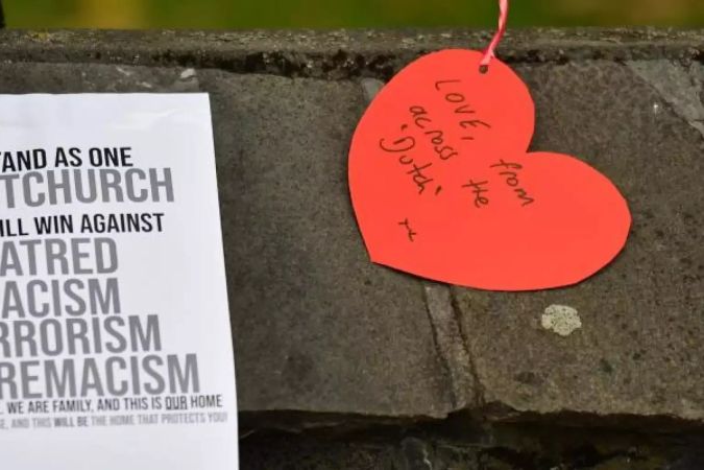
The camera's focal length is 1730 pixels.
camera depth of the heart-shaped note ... 0.992 m
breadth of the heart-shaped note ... 0.162 m
